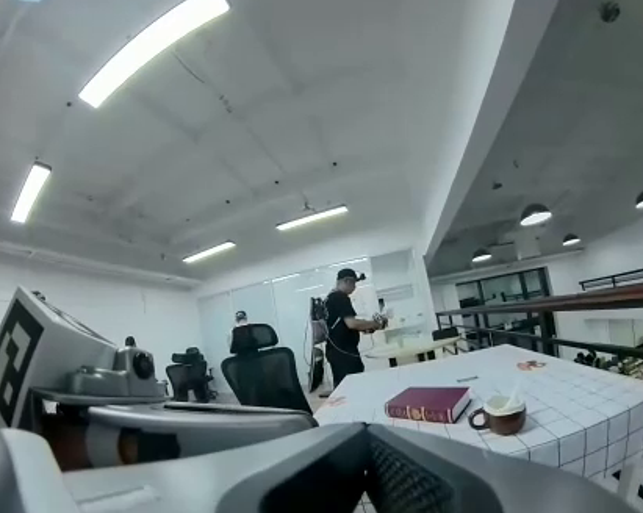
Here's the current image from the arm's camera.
further back: pixel (423, 168) or pixel (224, 388):
Pixel (224, 388)
depth of pixel (501, 285):
16.5 feet
pixel (493, 443) to pixel (224, 388) dist:
19.5 feet
pixel (446, 424)-to-pixel (208, 232) depth gap:
16.4 feet
range to pixel (371, 230):
15.7 feet
depth reading for pixel (493, 443):
1.0 feet
